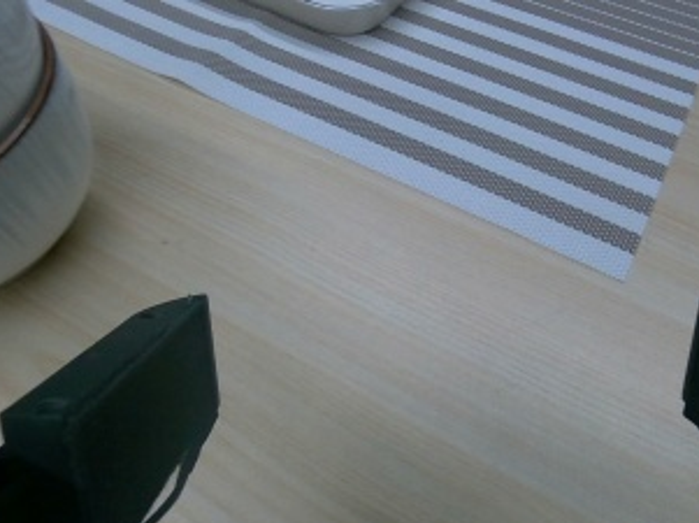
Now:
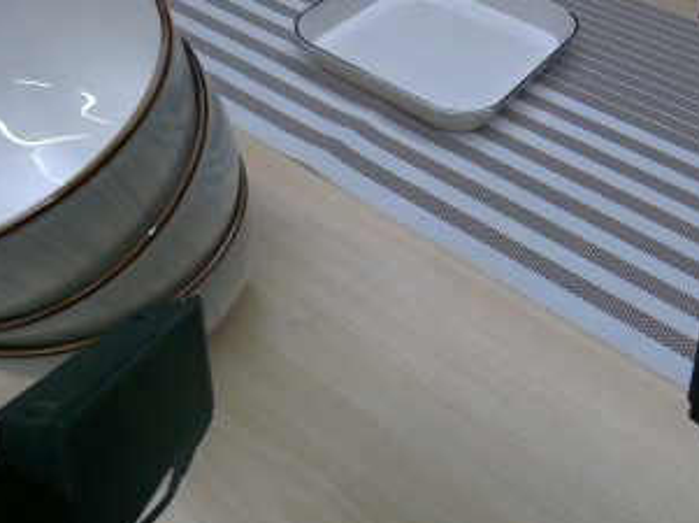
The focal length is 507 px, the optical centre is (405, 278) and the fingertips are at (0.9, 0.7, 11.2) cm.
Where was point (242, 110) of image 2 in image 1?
[108, 31]
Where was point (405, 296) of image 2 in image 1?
[288, 204]
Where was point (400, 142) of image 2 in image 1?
[285, 50]
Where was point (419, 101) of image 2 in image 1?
[299, 2]
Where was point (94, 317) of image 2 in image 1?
out of view
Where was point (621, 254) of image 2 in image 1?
[528, 143]
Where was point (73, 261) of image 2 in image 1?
out of view
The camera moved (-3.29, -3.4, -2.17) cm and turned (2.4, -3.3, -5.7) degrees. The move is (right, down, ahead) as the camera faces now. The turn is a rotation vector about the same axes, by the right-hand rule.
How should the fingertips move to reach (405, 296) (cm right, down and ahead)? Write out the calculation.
Match in image 1: (288, 204)
Lens distortion: small
Corrected for the turn = (288, 204) rotated by (-2.4, 3.3, 5.7) degrees = (326, 217)
Parallax in x = 326 - 405 = -79 px
Pixels from centre = 326 - 405 = -79 px
Depth = (focal length * move right - pixels from centre * move ahead) / parallax = (507 * (-3.29) - (-79) * (-2.17)) / (-79) = (-1668.03 - 171.43) / (-79) = -1839.46 / (-79) = 23.3 cm
Right of the camera = (x - centre x) * depth / focal length = (405 - 405) * 23.3 / 507 = 0.0 cm
Down from the camera = (y - centre y) * depth / focal length = (296 - 278) * 23.3 / 507 = 0.8 cm
From the fingertips = (right, down, depth) - fingertips = (0.0, 0.8, 23.3) - (0.9, 0.7, 11.2) = (-0.9, 0.1, 12.1) cm
If I closed now, would that point be between the fingertips? no
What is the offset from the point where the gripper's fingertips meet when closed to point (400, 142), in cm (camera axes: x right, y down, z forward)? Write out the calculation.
Match in image 1: (285, 50)
Lens distortion: small
Corrected for the turn = (285, 50) rotated by (-2.4, 3.3, 5.7) degrees = (339, 68)
Parallax in y = 68 - 142 = -74 px
Pixels from centre = 68 - 278 = -210 px
Depth = (focal length * move down - pixels from centre * move ahead) / parallax = (507 * (-3.4) - (-210) * (-2.17)) / (-74) = (-1723.8 - 455.7) / (-74) = -2179.5 / (-74) = 29.5 cm
Right of the camera = (x - centre x) * depth / focal length = (400 - 405) * 29.5 / 507 = -0.3 cm
Down from the camera = (y - centre y) * depth / focal length = (142 - 278) * 29.5 / 507 = -7.9 cm
From the fingertips = (right, down, depth) - fingertips = (-0.3, -7.9, 29.5) - (0.9, 0.7, 11.2) = (-1.2, -8.6, 18.3) cm
If I closed now, would that point be between the fingertips? no
